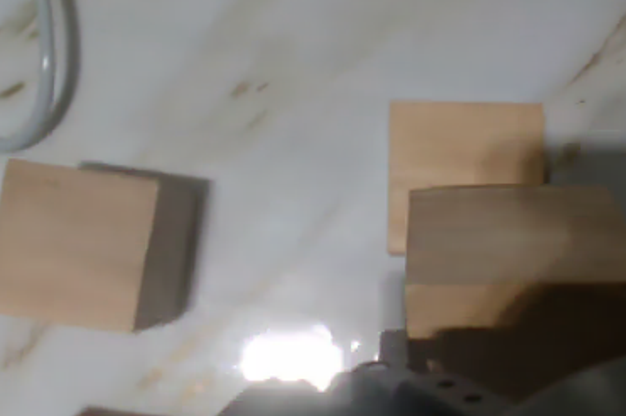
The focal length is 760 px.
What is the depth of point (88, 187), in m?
0.29
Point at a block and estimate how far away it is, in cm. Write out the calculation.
Pixel: (463, 144)
Endpoints: (390, 177), (544, 177)
Span in the image = 544 − 390 = 154 px
Physical span ≈ 5.9 cm
Depth = focal length × physical span ÷ span in the image = 760 × 5.9 ÷ 154 = 29.1 cm
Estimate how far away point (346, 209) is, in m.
0.35
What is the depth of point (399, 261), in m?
0.35
